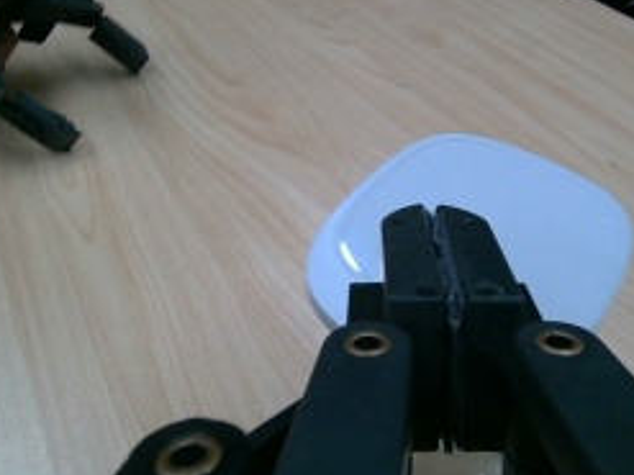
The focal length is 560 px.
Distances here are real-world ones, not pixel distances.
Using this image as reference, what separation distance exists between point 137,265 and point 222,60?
0.21m

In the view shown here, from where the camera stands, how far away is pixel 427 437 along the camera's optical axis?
82mm

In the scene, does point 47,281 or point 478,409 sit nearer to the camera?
point 478,409

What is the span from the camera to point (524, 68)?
0.42m

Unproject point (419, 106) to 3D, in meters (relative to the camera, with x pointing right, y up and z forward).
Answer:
(0.073, 0.093, 0.388)

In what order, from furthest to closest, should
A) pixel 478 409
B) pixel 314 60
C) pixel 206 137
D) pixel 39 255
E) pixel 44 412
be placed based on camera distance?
1. pixel 314 60
2. pixel 206 137
3. pixel 39 255
4. pixel 44 412
5. pixel 478 409

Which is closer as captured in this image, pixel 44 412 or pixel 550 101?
pixel 44 412

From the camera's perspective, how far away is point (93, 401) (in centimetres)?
25.1

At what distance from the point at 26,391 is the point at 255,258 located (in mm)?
115

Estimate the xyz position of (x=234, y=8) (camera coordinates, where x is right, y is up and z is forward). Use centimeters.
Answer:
(-7.2, 20.4, 50.0)

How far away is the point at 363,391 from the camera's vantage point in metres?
0.06

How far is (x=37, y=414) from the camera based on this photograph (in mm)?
249

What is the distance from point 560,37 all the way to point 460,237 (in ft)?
1.41

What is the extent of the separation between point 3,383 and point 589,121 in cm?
36.9

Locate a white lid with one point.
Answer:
(555, 232)

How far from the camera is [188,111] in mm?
394

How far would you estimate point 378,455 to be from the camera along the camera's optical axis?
2.15 inches

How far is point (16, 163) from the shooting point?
36.4 centimetres
